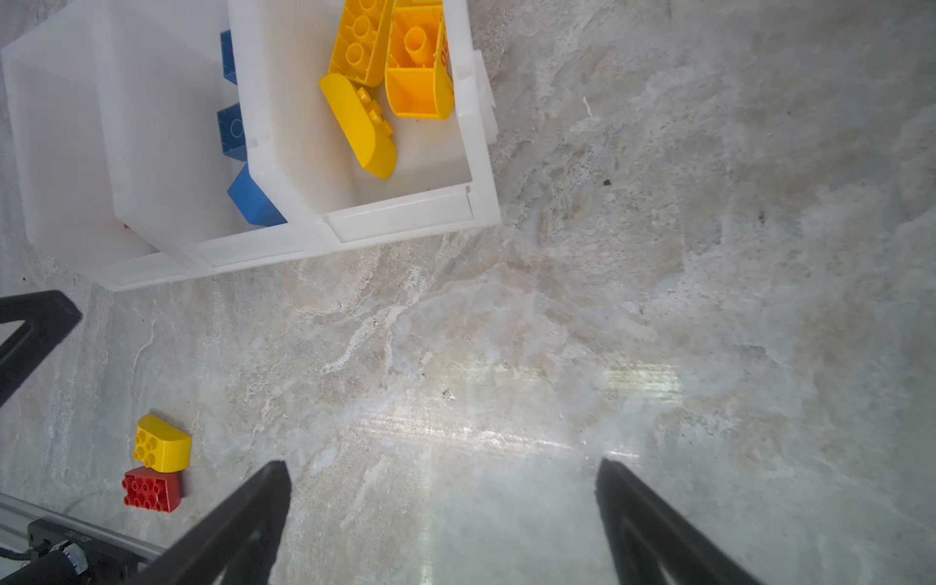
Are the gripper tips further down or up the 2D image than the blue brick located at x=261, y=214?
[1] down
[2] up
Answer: 1
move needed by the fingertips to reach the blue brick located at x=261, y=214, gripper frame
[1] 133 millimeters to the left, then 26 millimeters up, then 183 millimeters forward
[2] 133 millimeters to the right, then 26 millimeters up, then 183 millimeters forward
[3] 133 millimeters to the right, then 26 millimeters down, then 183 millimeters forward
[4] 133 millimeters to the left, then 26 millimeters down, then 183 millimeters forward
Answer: 1
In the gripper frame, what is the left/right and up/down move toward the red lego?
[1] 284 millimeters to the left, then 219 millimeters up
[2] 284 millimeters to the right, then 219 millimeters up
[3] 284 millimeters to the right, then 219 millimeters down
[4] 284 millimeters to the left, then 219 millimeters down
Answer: 4
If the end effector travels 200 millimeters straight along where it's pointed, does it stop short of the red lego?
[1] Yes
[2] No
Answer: 2
